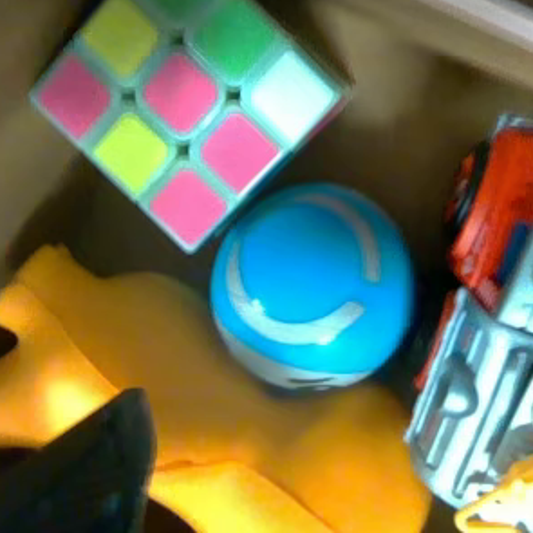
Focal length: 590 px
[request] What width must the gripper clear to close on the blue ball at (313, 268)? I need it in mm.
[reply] 53
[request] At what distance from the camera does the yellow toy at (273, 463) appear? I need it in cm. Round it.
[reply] 16
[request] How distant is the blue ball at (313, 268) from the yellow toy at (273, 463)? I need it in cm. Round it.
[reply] 5
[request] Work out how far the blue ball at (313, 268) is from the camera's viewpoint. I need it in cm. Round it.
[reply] 15
